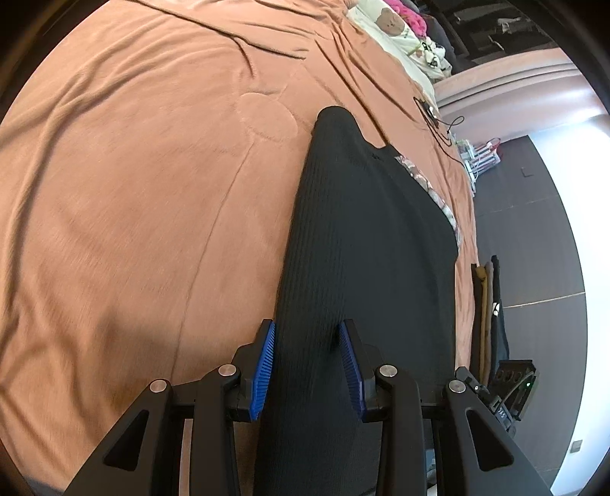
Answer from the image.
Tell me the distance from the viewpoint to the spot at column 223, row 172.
Approximately 11.8cm.

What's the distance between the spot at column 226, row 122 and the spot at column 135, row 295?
Around 11.4cm.

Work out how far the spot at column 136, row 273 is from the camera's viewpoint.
Roughly 8.1cm from the viewpoint.

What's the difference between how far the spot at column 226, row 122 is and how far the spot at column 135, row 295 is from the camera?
It's 4.3cm deeper.

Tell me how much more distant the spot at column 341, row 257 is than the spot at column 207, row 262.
The spot at column 341, row 257 is farther by 4.3cm.

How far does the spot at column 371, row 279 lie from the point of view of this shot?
16.5cm or so.

